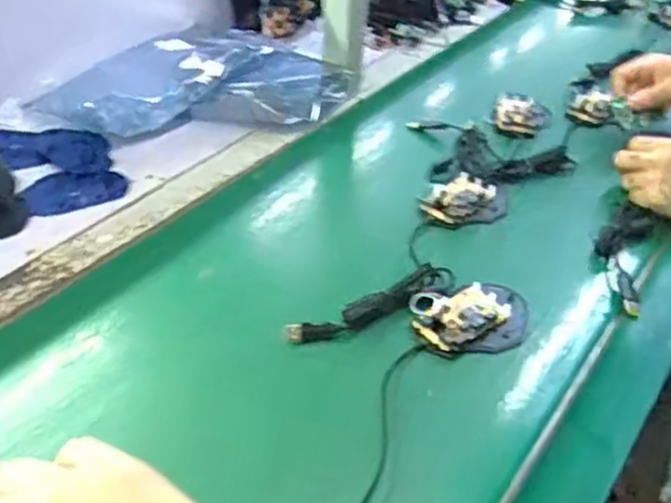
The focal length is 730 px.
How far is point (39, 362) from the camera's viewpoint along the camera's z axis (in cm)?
57.7

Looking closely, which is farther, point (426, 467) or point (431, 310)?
point (431, 310)

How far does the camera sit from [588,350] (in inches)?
24.73

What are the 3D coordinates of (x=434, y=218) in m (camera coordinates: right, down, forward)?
(0.103, -0.035, 0.754)

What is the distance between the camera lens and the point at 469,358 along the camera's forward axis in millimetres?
609

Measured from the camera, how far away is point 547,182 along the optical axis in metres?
0.83

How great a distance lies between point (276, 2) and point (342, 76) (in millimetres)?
305

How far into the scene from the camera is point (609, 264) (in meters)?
0.71

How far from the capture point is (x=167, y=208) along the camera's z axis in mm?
747

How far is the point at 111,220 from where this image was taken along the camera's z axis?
72.5cm

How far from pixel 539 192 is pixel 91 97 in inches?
20.62

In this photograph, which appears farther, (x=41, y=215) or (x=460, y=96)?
(x=460, y=96)

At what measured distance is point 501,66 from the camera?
1.07m

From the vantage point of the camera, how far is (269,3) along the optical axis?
1.16 meters

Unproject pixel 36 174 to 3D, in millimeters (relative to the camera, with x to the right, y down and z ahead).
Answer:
(-322, -83, 781)

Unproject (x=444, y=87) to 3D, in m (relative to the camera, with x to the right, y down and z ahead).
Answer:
(0.152, -0.228, 1.010)

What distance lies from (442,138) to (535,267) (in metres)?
0.24

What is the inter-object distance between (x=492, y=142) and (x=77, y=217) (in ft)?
1.57

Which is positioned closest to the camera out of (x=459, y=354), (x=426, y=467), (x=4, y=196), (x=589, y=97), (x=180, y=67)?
(x=426, y=467)

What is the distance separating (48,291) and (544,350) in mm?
438

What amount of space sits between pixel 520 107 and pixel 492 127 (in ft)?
0.24

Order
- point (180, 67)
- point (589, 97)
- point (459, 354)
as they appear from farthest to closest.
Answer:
point (589, 97), point (180, 67), point (459, 354)
